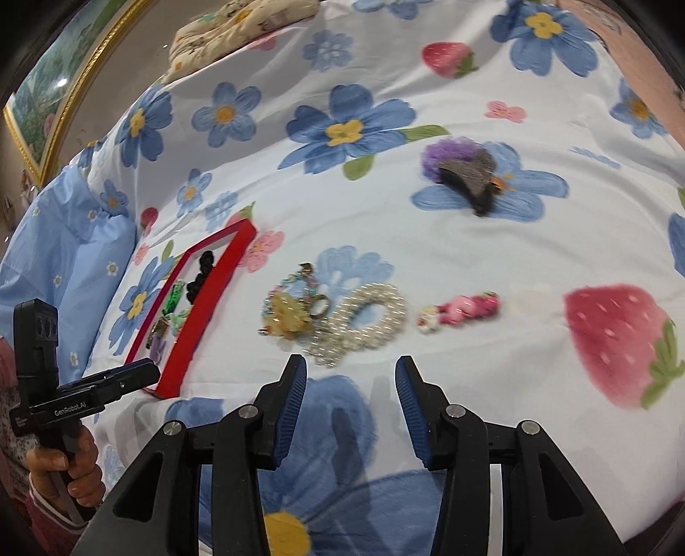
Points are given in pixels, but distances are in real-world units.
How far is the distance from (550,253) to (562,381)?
0.11 m

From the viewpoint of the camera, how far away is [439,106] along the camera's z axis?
0.38m

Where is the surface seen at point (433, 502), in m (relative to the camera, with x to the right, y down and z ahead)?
(0.046, 0.112, 0.103)

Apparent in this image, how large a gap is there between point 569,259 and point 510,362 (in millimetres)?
109

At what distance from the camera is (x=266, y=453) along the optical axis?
0.06 meters

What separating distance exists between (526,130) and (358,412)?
447 mm

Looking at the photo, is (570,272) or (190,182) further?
(190,182)

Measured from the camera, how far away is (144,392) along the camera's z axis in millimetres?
244

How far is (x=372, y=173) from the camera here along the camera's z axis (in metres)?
0.34

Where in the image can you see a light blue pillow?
(59, 239)

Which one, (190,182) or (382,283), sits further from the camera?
(190,182)

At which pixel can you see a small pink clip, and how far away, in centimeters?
(460, 309), 16.8 centimeters

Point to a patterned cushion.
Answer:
[243,25]

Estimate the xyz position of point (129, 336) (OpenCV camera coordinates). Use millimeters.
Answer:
(-465, 90, 413)

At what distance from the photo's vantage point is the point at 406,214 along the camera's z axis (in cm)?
25.9

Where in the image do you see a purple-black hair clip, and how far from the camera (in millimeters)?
(463, 169), 232 millimeters

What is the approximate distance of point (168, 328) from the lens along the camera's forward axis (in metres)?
0.36

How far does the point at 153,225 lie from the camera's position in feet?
2.09

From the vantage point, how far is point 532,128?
0.28 metres

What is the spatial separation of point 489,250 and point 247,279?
0.28m

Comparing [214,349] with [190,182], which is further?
[190,182]
